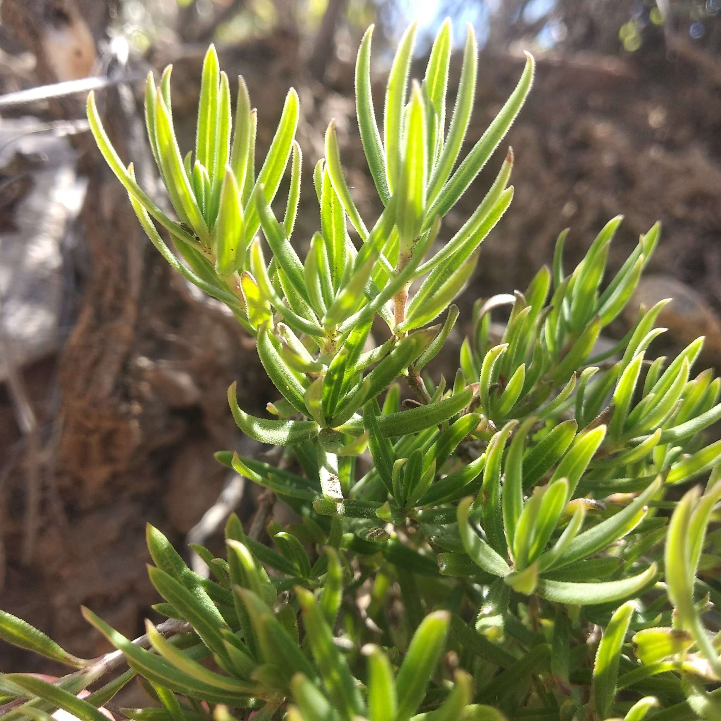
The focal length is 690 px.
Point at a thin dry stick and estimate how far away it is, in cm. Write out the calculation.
Position in the image: (215, 518)
Endpoints: (190, 564), (238, 475)
Size in pixels = √((238 − 190)² + (564 − 475)²) = 101 px
Physical size ≈ 2.5 cm
Distance = focal length × physical size ÷ size in pixels = 690 × 2.5 ÷ 101 = 17.1 cm
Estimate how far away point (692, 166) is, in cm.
21.3
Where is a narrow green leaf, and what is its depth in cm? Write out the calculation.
Position in the image: (457, 115)
Endpoints: (434, 200), (470, 24)
Size in pixels = √((470 − 434)² + (200 − 24)²) = 180 px
Physical size ≈ 2.2 cm
Distance = focal length × physical size ÷ size in pixels = 690 × 2.2 ÷ 180 = 8.4 cm
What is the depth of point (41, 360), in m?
0.211
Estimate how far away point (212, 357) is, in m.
0.194
